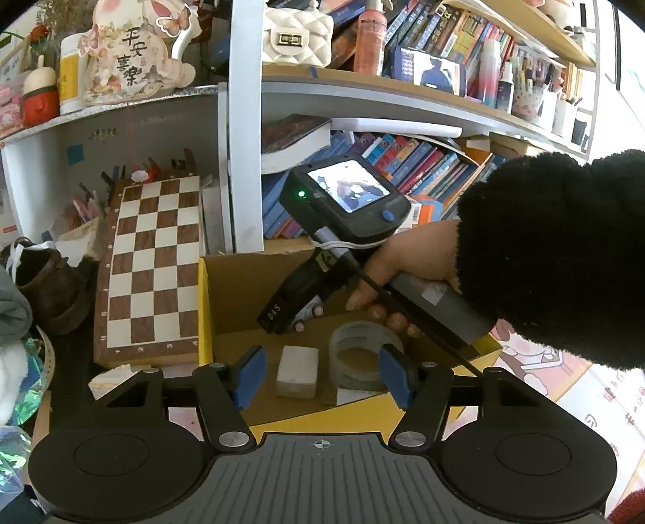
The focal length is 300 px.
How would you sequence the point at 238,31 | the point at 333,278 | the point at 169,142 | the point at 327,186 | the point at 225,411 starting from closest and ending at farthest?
the point at 225,411 < the point at 327,186 < the point at 333,278 < the point at 238,31 < the point at 169,142

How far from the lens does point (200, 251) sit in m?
0.354

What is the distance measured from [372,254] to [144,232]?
0.313 metres

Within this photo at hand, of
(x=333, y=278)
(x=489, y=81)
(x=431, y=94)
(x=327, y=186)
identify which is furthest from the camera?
(x=489, y=81)

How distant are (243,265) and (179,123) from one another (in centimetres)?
42.7

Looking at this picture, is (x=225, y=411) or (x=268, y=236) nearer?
(x=225, y=411)

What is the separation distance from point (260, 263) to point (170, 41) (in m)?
0.292

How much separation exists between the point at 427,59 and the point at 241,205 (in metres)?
0.404

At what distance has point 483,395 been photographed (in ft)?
0.246

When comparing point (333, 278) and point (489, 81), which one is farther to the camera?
point (489, 81)

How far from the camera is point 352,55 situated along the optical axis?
0.375 meters

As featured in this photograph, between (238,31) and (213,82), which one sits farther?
(213,82)

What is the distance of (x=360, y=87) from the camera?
426mm

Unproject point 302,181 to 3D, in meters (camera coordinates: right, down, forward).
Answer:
(-0.013, -0.062, 0.188)

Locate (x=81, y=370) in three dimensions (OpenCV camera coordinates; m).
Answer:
(-0.273, 0.104, 0.245)

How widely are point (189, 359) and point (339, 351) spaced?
0.173 meters

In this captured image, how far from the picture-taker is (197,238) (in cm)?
36.2

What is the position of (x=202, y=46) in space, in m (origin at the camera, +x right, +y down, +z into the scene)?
(-0.187, -0.359, 0.336)

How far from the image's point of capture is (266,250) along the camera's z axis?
0.492m

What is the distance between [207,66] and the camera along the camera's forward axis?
12.77 inches

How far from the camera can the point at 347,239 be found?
0.185 m

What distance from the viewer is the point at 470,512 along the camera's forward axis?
3.6cm

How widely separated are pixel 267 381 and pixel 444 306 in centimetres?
22.6
